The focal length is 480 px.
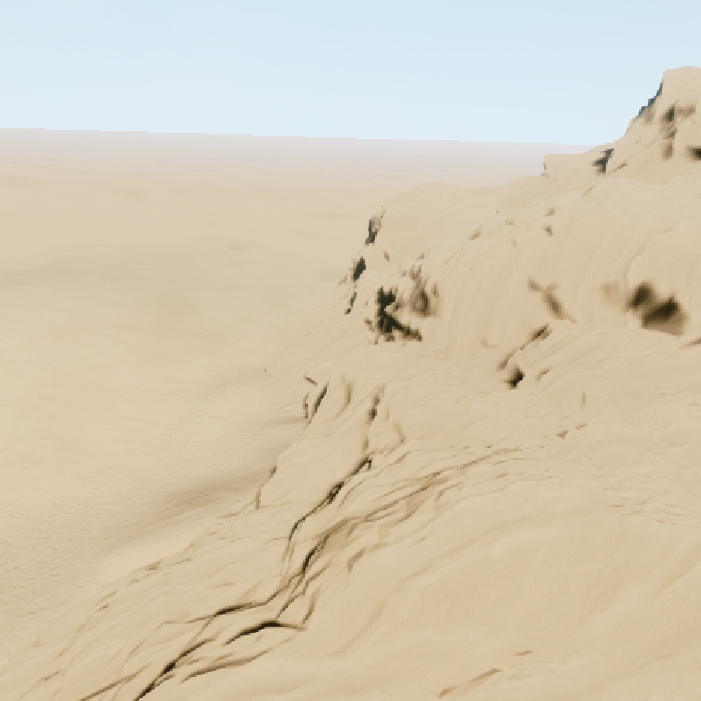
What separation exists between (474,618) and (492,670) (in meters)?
1.26

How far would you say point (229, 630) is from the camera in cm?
1316

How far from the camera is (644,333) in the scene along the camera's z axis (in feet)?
83.6

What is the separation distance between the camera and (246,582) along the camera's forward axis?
53.2ft

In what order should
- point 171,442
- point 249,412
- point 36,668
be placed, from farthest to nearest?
point 249,412, point 171,442, point 36,668

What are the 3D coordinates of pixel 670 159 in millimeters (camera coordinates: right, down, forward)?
(19855, -11856, 33347)

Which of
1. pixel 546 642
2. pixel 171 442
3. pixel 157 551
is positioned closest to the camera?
pixel 546 642

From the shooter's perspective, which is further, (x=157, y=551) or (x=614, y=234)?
(x=614, y=234)

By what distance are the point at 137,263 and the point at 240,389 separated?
44.6m

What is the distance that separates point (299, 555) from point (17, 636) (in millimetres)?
14991

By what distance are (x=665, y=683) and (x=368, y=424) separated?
14.1 meters

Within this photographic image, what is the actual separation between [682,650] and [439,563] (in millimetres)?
6731

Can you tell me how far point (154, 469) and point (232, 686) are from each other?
2235 cm

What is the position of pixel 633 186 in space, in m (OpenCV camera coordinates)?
(14.59, -8.42, 27.37)

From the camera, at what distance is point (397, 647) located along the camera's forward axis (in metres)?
11.8

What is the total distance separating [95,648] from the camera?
14.9 meters

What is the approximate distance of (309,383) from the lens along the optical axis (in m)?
41.1

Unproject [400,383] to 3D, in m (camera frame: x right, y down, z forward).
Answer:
(2.28, 1.67, 23.42)

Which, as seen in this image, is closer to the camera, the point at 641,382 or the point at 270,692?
the point at 270,692

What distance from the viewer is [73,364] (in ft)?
120

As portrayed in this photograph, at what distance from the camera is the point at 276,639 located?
12094mm

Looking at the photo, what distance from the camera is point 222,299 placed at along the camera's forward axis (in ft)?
191

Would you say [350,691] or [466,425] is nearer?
[350,691]
